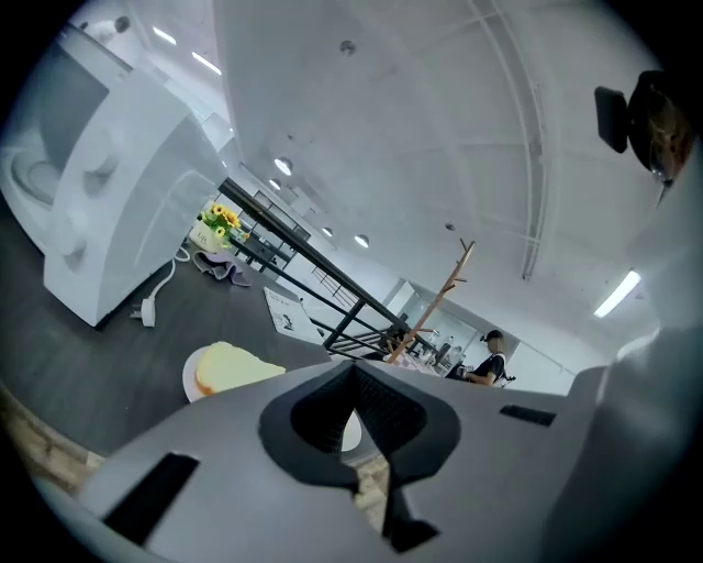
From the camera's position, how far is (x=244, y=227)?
586.2cm

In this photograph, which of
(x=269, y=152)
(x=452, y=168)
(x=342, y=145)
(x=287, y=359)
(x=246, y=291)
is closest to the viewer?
(x=287, y=359)

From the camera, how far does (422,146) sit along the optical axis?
7.211ft

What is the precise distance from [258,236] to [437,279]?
22.048 feet

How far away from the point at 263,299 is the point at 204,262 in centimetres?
22.3

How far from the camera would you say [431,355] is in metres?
1.932

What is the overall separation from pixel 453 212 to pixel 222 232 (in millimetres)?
3818

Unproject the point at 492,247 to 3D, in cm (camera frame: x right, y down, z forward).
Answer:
(311.0, -73.0, 296.0)

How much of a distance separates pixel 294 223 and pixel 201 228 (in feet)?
21.031

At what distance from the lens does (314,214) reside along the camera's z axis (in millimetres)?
6250

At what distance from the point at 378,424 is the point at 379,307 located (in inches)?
54.80

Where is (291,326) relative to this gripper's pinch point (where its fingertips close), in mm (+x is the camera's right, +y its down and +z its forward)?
(-197, 90, 396)

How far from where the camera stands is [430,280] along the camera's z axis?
4.163 metres

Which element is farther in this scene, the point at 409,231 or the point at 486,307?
the point at 409,231

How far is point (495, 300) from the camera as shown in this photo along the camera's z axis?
2968 millimetres

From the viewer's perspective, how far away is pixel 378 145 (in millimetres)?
2629

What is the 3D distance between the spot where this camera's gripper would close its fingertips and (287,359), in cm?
32.6

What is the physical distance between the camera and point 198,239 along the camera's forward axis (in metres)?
0.450

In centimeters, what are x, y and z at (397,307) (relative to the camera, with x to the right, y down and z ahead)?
(151.0, 85.4, 526.6)

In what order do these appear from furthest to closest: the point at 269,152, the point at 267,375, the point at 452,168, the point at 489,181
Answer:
the point at 269,152, the point at 452,168, the point at 489,181, the point at 267,375

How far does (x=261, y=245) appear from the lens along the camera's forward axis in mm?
6349

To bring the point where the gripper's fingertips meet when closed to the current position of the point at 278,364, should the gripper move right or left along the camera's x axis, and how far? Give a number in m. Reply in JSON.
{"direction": "left", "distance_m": 0.164}

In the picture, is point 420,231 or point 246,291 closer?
point 246,291

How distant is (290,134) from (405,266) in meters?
4.789

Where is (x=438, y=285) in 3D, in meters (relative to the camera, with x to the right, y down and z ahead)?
(2.243, 0.106, 3.943)

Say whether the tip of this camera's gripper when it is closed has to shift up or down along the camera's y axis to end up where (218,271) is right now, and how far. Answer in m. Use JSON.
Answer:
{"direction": "up", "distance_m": 0.082}

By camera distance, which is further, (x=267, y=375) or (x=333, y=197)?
(x=333, y=197)
